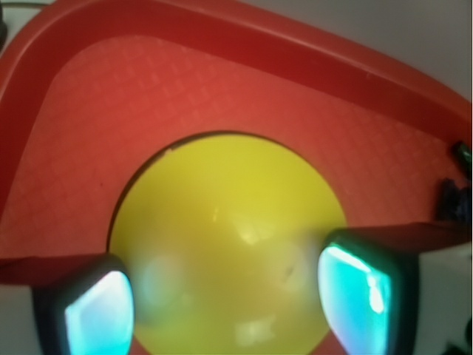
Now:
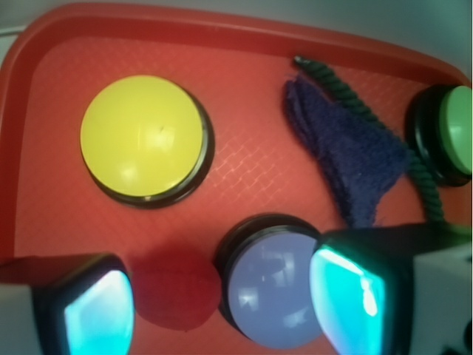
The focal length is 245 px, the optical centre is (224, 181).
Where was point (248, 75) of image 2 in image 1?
[391, 156]
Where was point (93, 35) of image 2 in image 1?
[165, 38]
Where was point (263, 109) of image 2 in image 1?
[405, 214]
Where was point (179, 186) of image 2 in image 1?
out of view
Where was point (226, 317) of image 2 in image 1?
out of view
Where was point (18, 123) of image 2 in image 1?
[11, 153]
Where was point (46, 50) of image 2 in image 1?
[84, 43]
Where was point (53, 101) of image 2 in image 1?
[76, 129]
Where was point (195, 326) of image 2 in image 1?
out of view
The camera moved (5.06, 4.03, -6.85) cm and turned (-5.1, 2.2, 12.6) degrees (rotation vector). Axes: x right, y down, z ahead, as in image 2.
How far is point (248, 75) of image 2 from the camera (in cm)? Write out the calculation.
Match in image 1: (391, 156)
Lens distortion: too large to triangulate
Depth by eye ≈ 17.9 cm
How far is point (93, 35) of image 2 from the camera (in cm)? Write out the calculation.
Match in image 1: (165, 38)
Lens distortion: too large to triangulate
Depth by eye ≈ 16.9 cm
